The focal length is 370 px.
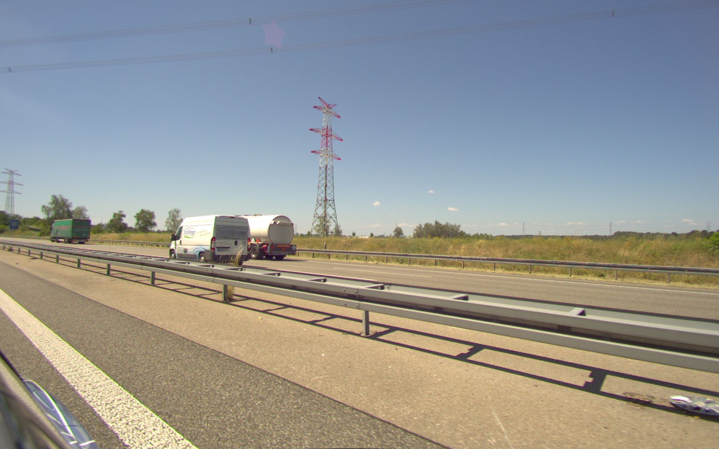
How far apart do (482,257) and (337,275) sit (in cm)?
1107

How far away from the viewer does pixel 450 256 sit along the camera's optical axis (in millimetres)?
23866

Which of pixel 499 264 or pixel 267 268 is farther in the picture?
pixel 499 264

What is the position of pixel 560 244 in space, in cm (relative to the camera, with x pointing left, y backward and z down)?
(-1317, -2387, 132)

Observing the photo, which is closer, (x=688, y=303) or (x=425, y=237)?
(x=688, y=303)

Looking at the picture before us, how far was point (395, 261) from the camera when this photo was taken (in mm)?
28963

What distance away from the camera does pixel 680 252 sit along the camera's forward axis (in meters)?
19.5

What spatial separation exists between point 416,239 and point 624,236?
14.7 m

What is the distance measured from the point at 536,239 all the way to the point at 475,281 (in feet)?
44.4

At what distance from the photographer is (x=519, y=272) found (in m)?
20.7

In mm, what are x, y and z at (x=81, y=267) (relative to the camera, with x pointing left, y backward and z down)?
(11805, -16218, 1872)

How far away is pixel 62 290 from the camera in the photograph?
9.22 m

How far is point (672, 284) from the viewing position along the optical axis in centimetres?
1632

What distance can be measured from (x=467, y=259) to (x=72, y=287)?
19.5 m

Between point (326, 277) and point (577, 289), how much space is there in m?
8.75

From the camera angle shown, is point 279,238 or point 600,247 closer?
point 279,238

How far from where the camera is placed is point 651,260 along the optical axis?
1973cm

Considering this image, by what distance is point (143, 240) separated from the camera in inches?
2677

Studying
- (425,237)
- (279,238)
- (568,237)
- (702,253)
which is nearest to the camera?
(279,238)

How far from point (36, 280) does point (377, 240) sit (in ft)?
83.8

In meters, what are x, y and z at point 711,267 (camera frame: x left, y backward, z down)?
(-17.07, -17.82, 2.04)

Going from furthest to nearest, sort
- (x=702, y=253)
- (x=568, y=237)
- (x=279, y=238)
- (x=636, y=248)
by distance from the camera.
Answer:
(x=568, y=237)
(x=636, y=248)
(x=702, y=253)
(x=279, y=238)

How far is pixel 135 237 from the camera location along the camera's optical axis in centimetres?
7327
